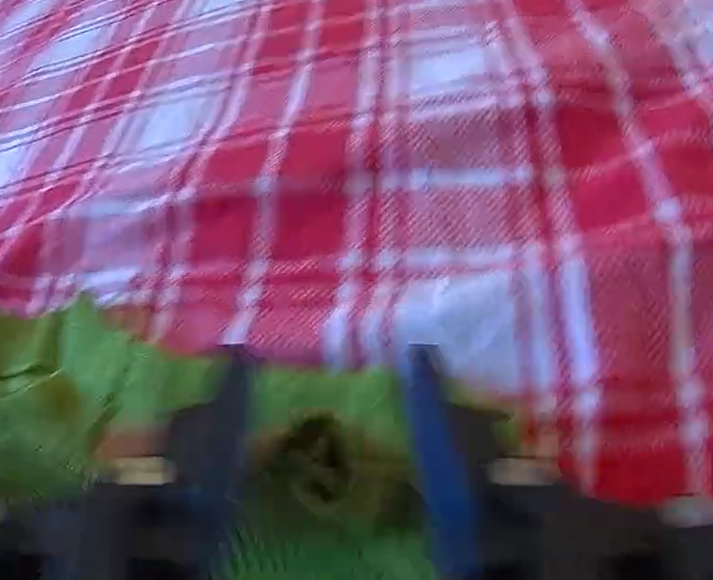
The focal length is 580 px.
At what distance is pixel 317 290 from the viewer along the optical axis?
22.6 cm

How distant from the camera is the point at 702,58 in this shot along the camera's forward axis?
0.235m

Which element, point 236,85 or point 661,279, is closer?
point 661,279

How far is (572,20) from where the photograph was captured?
0.282 meters

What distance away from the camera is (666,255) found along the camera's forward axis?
183mm

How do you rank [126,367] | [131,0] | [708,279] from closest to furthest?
[708,279]
[126,367]
[131,0]

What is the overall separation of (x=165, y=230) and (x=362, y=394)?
0.435ft

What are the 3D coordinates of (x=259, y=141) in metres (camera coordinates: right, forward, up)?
(-0.050, 0.283, 0.076)

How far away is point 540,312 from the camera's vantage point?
188mm

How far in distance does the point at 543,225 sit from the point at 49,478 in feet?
0.713

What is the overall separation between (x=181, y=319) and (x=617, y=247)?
0.572ft

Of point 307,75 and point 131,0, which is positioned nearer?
point 307,75

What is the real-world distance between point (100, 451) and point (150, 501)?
0.150 m

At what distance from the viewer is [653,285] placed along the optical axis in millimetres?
181

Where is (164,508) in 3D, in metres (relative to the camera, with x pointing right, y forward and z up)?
(-0.026, 0.072, -0.031)

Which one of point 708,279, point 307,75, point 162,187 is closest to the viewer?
point 708,279

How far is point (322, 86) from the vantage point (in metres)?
0.303

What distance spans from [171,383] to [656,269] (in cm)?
18.1

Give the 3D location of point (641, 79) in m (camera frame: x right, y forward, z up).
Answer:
(0.140, 0.240, 0.097)

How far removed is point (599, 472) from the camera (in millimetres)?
164

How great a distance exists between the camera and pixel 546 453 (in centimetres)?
17.0

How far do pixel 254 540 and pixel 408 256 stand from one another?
0.121 metres

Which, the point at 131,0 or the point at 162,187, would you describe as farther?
the point at 131,0
